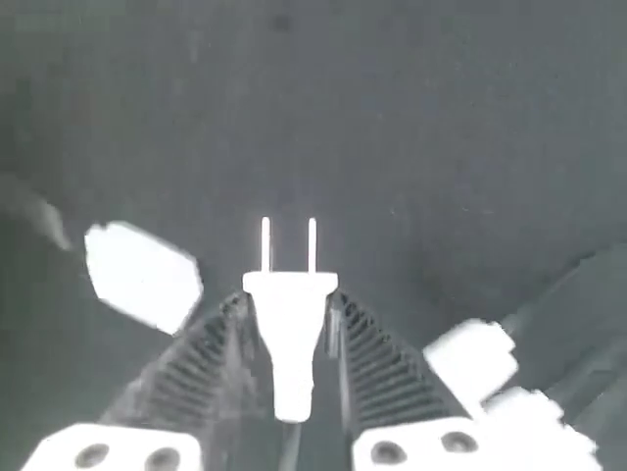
Looking at this photo, what's the depth of the smooth white two-prong plug seen at (x=291, y=334)? Use a full sentence.
Answer:
The distance from the camera to the smooth white two-prong plug seen at (x=291, y=334) comes out to 0.119 meters.
What's the camera depth reading for the spot at pixel (x=408, y=102)? Use a full sentence.
Answer:
The spot at pixel (x=408, y=102) sits 0.264 meters from the camera.
Looking at this photo, what's the depth of the spot at pixel (x=140, y=53)? Use a full sentence.
Answer:
The camera sees the spot at pixel (x=140, y=53) at a depth of 0.234 meters.
Estimate how far from the lens the spot at pixel (x=587, y=186) is. Use a full sentence.
Answer:
From the viewpoint of this photo, the spot at pixel (x=587, y=186) is 0.287 meters away.
